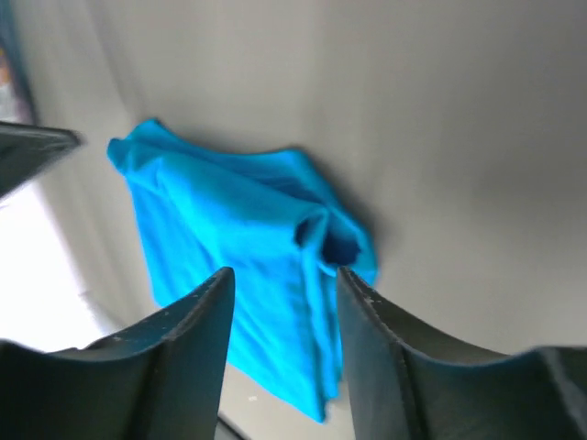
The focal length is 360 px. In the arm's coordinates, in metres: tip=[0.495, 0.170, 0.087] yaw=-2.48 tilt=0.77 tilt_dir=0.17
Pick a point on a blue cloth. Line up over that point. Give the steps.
Blue cloth: pixel (258, 214)
Spot straight below the gripper: (369, 211)
Gap right in the image ≈ -0.050 m
Gap up in the image ≈ -0.007 m
Image right, in the arm's axes = (cos(yaw), sin(yaw)) = (cos(-2.48), sin(-2.48)) = (-0.789, -0.614)
Image up, in the arm's axes = (-sin(yaw), cos(yaw)) = (0.614, -0.789)
Move = gap right × image right + gap up × image up = -0.050 × (-0.789, -0.614) + (-0.007) × (0.614, -0.789) = (0.035, 0.036) m
New position = tip + move = (0.495, 0.170) + (0.035, 0.036) = (0.530, 0.206) m
Length of the move = √(0.035² + 0.036²) = 0.050 m
Lined up already (within 0.02 m)? 0.050 ≥ 0.02, so no
